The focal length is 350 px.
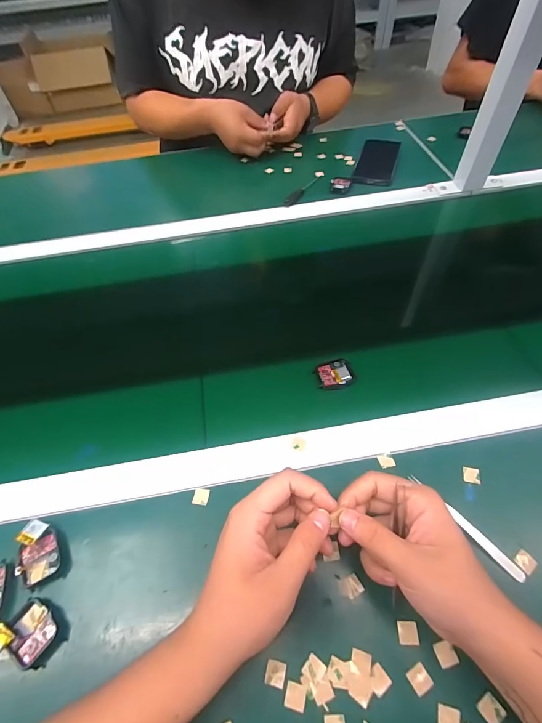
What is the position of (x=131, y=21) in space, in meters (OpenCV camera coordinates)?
(-0.282, -0.687, 0.707)

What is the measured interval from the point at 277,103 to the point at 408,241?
18.36 inches

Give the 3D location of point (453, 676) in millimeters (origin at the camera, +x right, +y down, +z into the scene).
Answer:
(143, 248, 275)

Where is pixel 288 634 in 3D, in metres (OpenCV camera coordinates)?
(0.015, 0.231, 0.296)

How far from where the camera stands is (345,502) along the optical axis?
267 millimetres

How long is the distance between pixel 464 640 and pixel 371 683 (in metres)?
0.101

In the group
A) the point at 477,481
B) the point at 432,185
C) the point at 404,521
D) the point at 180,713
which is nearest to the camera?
the point at 180,713

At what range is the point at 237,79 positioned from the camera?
767 millimetres

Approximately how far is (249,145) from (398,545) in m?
0.764

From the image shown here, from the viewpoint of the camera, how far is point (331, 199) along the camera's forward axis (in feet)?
2.200

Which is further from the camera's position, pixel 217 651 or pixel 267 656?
pixel 267 656

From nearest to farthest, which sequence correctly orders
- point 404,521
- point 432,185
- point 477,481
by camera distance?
point 404,521 < point 477,481 < point 432,185

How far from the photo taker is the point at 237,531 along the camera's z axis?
0.237 metres

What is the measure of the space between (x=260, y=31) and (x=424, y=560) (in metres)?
0.957

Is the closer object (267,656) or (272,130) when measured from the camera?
(267,656)

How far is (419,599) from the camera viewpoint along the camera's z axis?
0.755ft

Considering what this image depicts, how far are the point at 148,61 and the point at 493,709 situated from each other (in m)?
1.110

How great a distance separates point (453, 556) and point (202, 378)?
31.8cm

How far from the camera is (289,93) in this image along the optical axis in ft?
2.491

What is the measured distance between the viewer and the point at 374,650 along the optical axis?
11.26 inches

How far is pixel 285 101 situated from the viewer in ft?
2.471

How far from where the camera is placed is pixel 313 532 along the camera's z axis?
24.2 centimetres
